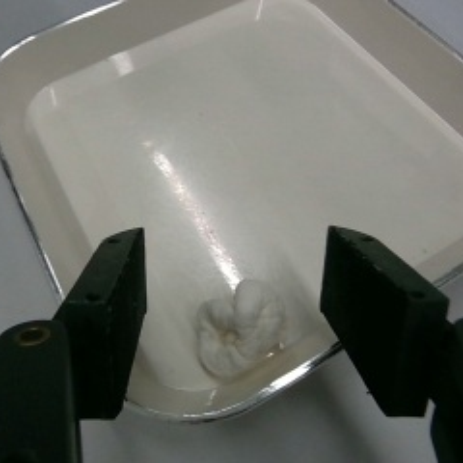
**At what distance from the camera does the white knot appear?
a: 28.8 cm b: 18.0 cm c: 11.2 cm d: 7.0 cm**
c

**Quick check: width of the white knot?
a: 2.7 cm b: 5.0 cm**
a

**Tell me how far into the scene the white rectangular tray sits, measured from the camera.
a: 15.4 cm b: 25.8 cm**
a

